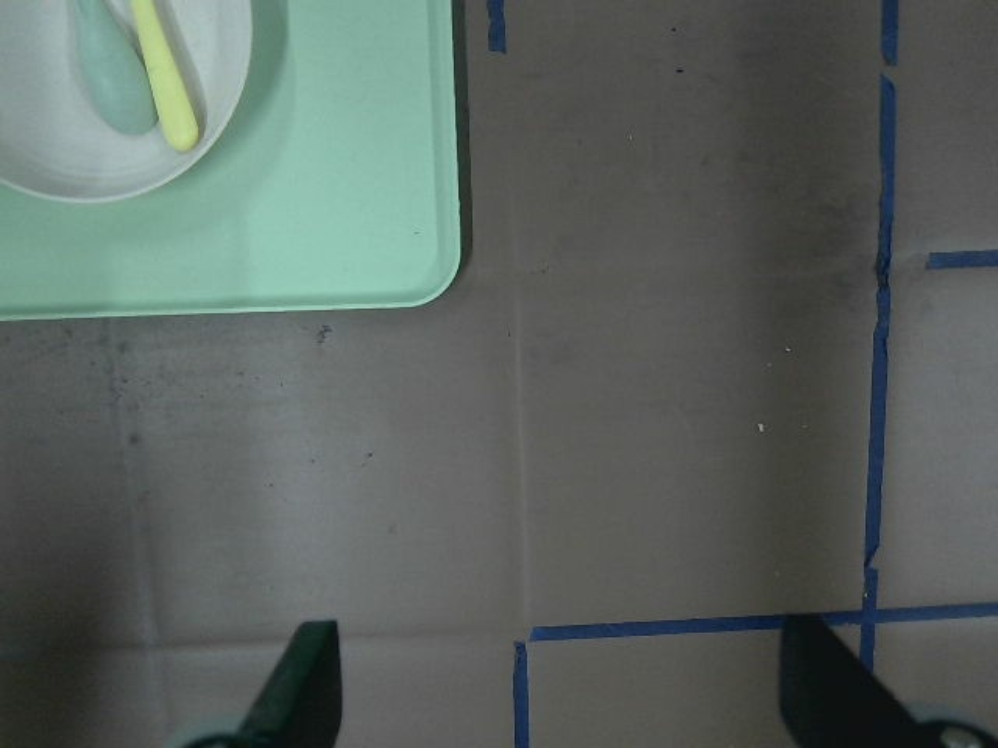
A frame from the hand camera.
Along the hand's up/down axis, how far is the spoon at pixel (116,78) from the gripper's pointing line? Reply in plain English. The gripper's vertical error to the spoon at pixel (116,78), expressed in its own frame, is 20.7cm up.
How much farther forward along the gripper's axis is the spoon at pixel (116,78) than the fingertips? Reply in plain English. For the fingertips to be even with the spoon at pixel (116,78), the arm must advance 28.3cm.
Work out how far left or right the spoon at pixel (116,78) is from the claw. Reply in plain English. The lateral offset of the spoon at pixel (116,78) from the gripper fingertips is 24.0cm to the left.
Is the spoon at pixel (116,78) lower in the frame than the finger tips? No.
